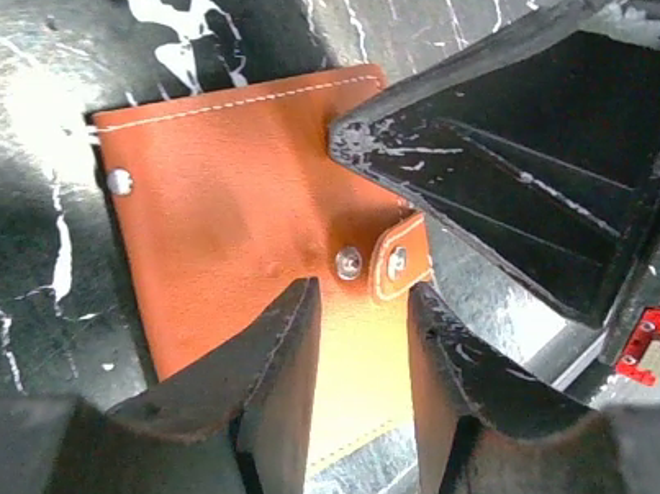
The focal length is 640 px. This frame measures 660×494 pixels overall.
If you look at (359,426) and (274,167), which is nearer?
(274,167)

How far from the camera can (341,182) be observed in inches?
6.81

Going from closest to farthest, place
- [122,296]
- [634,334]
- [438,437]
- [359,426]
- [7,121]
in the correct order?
[438,437] → [634,334] → [7,121] → [122,296] → [359,426]

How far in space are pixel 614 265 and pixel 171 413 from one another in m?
0.086

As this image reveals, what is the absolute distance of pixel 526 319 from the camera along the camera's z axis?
0.816ft

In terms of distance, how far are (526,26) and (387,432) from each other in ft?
0.475

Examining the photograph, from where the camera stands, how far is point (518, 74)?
124mm

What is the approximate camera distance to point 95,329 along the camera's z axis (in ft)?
0.523

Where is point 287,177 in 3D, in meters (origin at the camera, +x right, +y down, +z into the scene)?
(-0.011, -0.018, 0.164)

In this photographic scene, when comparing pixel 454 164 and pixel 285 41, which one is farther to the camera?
pixel 285 41

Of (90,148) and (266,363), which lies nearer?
(266,363)

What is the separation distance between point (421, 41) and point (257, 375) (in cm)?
14.1

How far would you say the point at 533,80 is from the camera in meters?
0.123

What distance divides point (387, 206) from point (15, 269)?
9.5 cm

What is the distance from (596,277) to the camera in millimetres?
131

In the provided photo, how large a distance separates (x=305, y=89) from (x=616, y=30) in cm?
8.4

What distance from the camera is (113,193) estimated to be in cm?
14.8

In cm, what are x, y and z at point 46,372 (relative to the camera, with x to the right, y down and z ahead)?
(-6.6, 2.9, 15.5)

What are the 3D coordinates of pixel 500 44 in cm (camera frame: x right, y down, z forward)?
(3.3, -4.0, 12.1)

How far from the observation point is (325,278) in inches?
6.88

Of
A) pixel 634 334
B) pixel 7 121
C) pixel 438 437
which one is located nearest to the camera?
pixel 438 437

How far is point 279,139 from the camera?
16.2 cm
